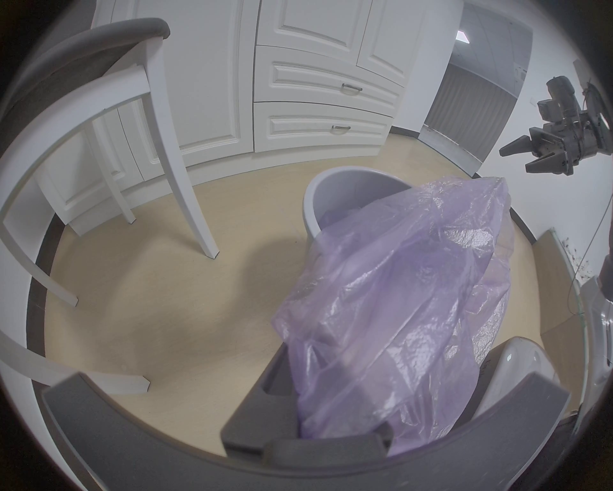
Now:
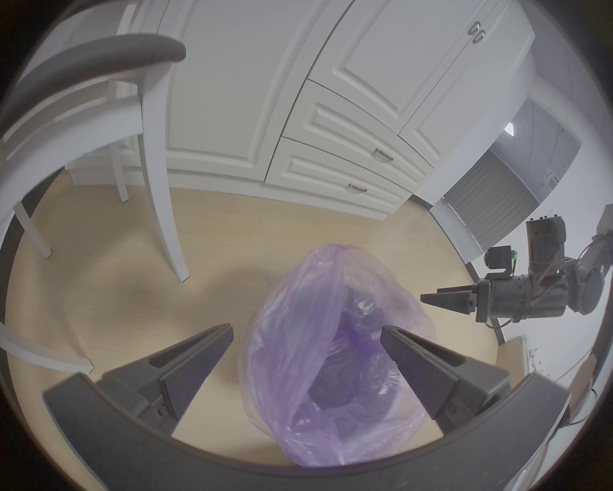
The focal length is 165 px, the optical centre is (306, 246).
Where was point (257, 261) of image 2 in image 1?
[277, 217]
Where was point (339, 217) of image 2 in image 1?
[335, 163]
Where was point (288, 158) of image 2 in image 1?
[267, 121]
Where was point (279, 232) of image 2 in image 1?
[286, 190]
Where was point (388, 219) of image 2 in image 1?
[382, 153]
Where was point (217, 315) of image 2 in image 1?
[259, 273]
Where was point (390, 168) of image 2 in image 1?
[363, 99]
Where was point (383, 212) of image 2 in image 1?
[375, 146]
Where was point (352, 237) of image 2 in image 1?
hidden
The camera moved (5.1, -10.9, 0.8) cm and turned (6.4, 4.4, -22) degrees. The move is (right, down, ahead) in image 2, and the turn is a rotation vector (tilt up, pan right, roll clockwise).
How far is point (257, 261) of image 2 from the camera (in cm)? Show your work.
Same point in image 1: (277, 217)
Lens distortion: small
Without the rotation = (277, 217) rotated by (-6.4, -4.4, 22) degrees = (274, 224)
Shift in y = 224 - 261 = -37 px
Pixels from centre = 224 - 246 = -22 px
Depth = (focal length * move down - pixels from centre * move ahead) / shift = (165 * (-10.9) - (-22) * 0.8) / (-37) = (-1798.5 - (-17.6)) / (-37) = -1780.9 / (-37) = 48.1 cm
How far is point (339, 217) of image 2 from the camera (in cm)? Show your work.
Same point in image 1: (335, 163)
Lens distortion: too large to triangulate
Estimated depth ~ 80.4 cm
